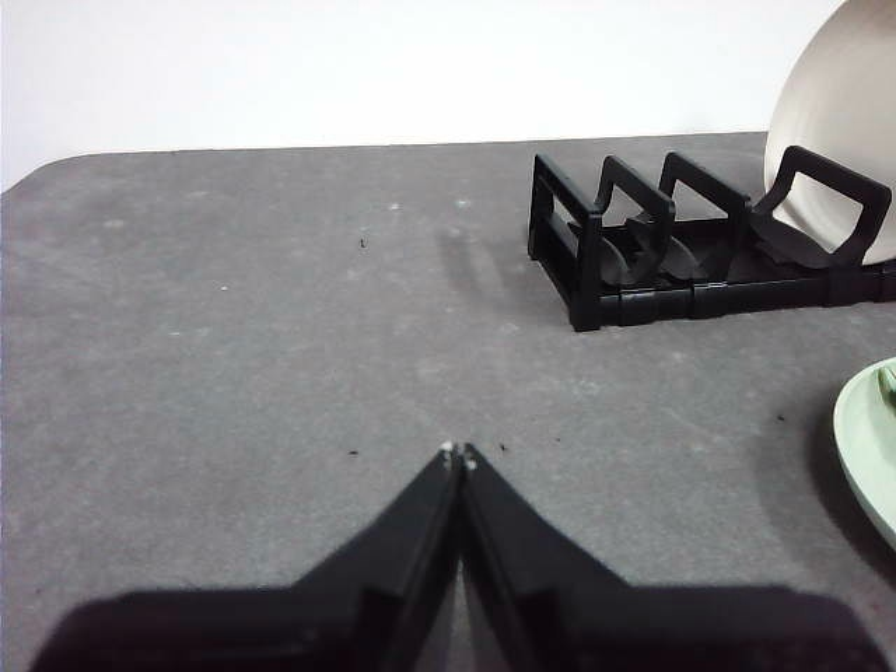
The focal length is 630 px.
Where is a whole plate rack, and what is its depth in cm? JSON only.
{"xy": [658, 266], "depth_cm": 40.3}
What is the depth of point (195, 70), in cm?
68.4
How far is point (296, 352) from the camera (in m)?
0.38
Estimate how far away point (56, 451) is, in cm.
31.0
